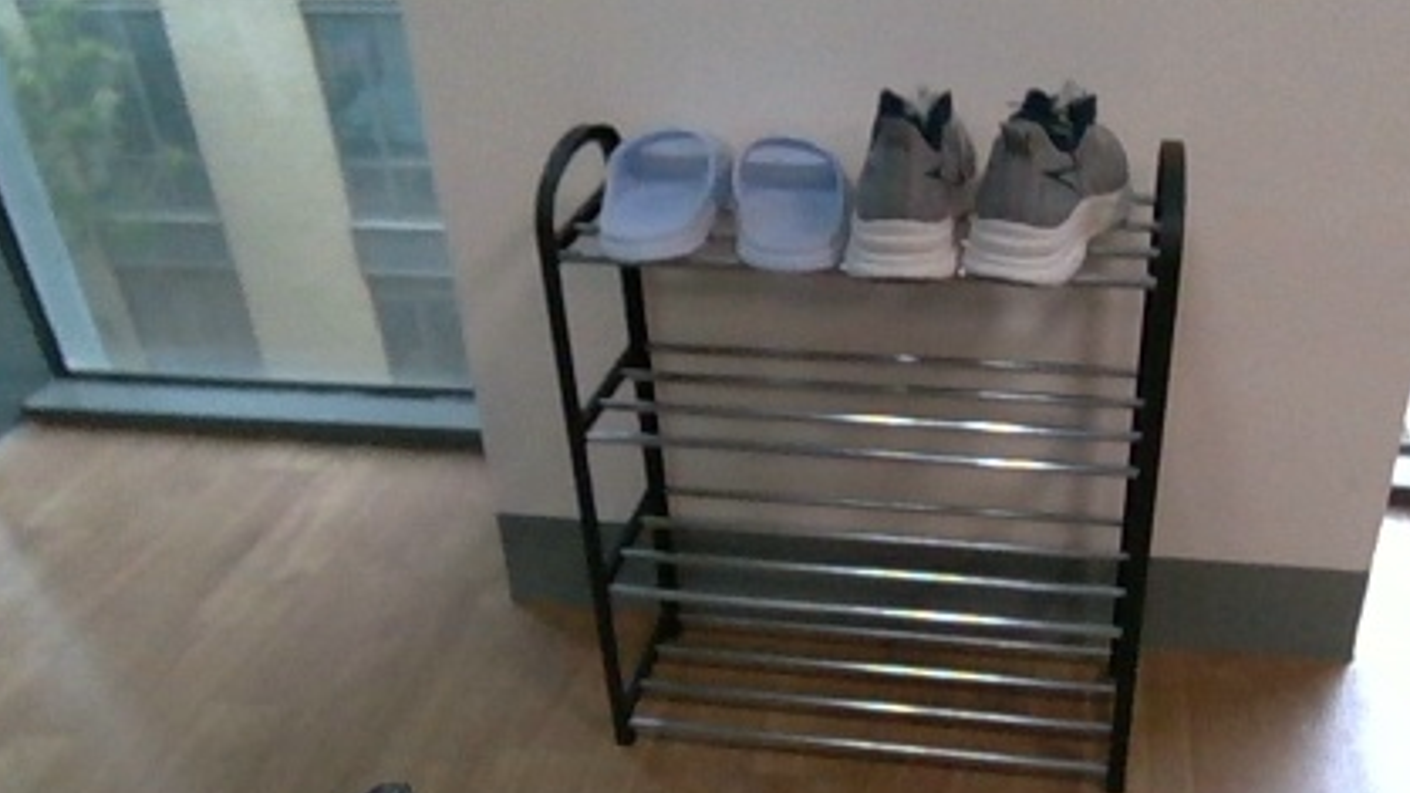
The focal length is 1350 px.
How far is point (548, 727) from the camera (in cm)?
130.5
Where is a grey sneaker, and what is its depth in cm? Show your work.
Location: (1060, 177)
Endpoints: (1033, 280), (1080, 93)
Size in the image = sqrt((1080 - 1033)**2 + (280 - 93)**2) = 193 px
True size ~ 14.3 cm
Distance = focal length * true size / size in the image = 1350 * 14.3 / 193 = 100.0 cm
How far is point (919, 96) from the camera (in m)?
1.121
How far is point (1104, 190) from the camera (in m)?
1.026
